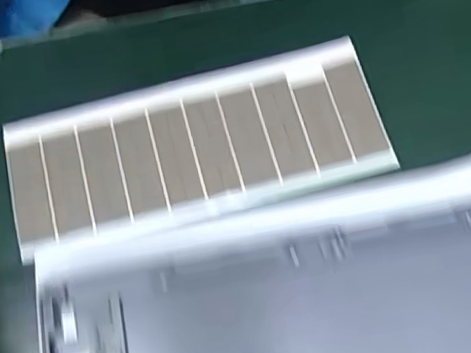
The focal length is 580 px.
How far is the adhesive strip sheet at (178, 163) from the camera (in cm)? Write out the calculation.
Edges: (10, 196), (375, 103)
Real span ~ 22.1 cm
Apparent span = sqrt((375 - 10)**2 + (196 - 103)**2) = 377 px
Depth = focal length * real span / apparent span = 580 * 22.1 / 377 = 34.0 cm
